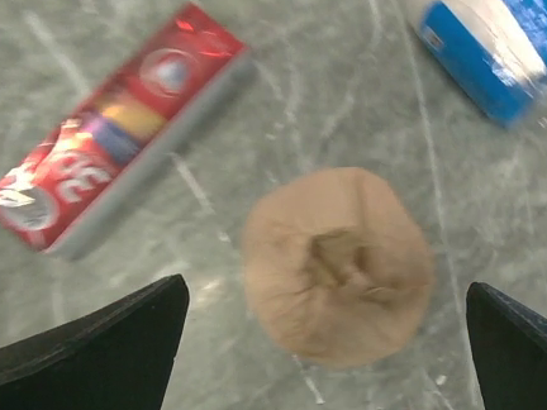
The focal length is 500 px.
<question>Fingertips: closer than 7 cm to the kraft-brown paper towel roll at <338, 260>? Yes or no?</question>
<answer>no</answer>
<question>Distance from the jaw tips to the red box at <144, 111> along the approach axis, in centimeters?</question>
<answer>19.3 cm</answer>
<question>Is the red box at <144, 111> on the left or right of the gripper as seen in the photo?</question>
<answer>left</answer>
